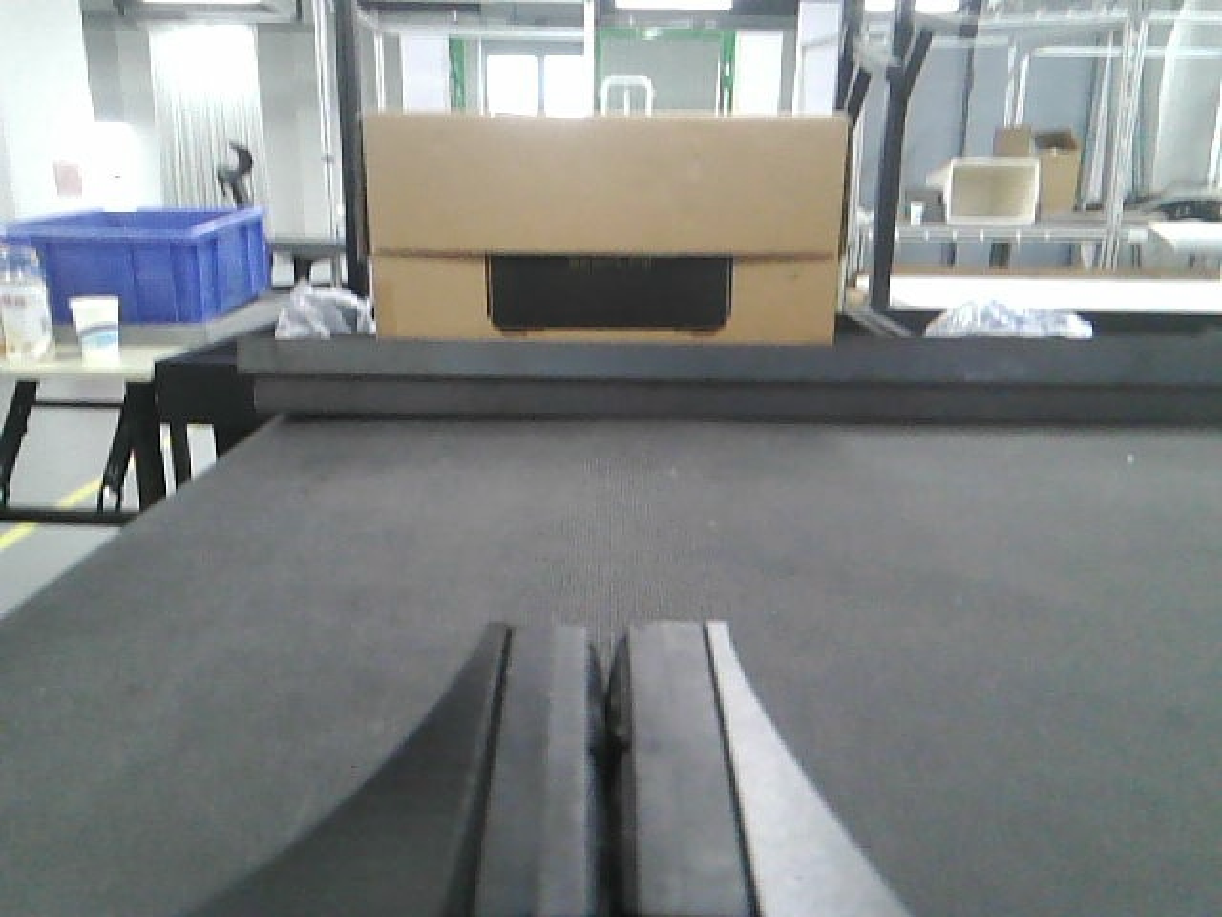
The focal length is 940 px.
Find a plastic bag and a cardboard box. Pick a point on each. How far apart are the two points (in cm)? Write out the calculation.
Plastic bag: pixel (319, 314), depth: about 139.9 cm
Cardboard box: pixel (506, 220), depth: about 88.5 cm
Offset across the image: about 32.3 cm
Depth offset = 139.9 - 88.5 = 51.4 cm
Distance = sqrt(offset across the image^2 + depth offset^2) = sqrt(32.3^2 + 51.4^2) = 60.7 cm
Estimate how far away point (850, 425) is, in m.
0.912
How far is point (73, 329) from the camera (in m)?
1.454
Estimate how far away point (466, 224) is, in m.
0.885
